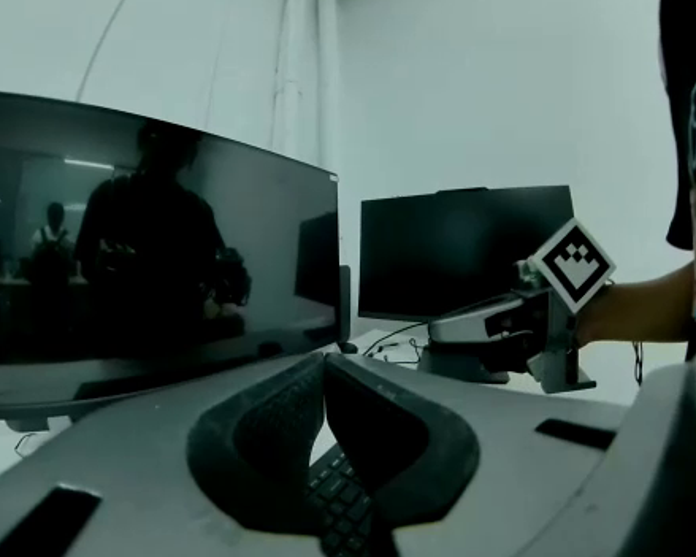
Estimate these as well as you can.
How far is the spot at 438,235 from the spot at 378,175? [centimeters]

37.3 cm

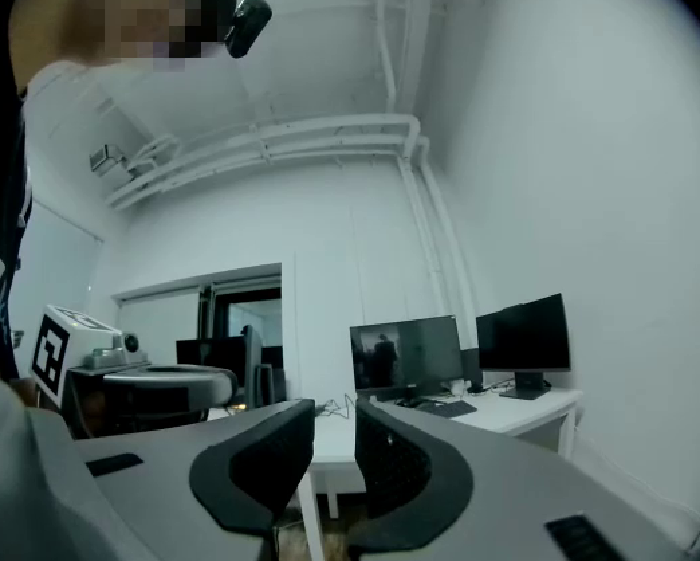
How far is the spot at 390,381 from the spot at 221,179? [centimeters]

242.3 cm

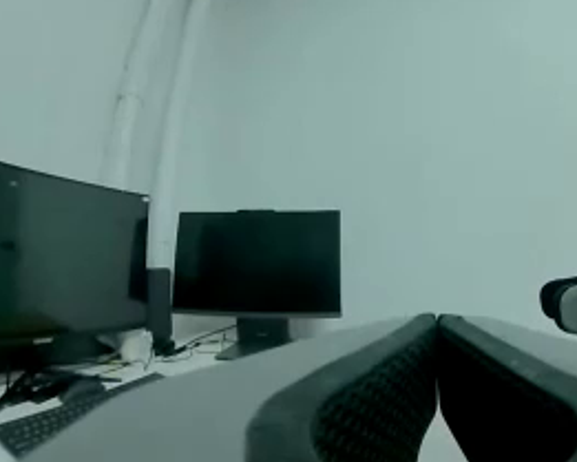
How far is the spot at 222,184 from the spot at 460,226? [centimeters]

99.1 cm

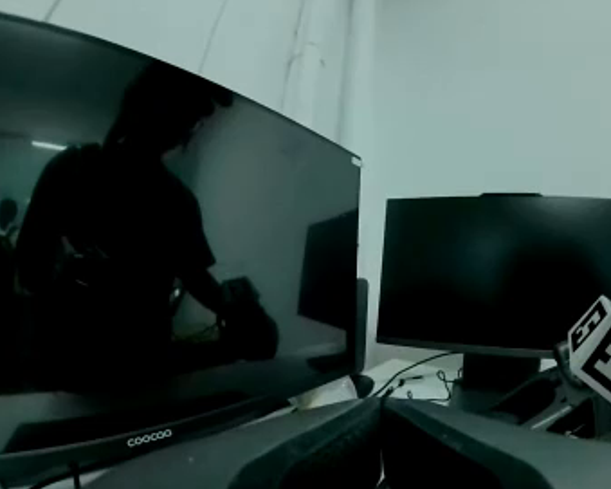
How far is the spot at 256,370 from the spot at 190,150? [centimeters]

24.2 cm

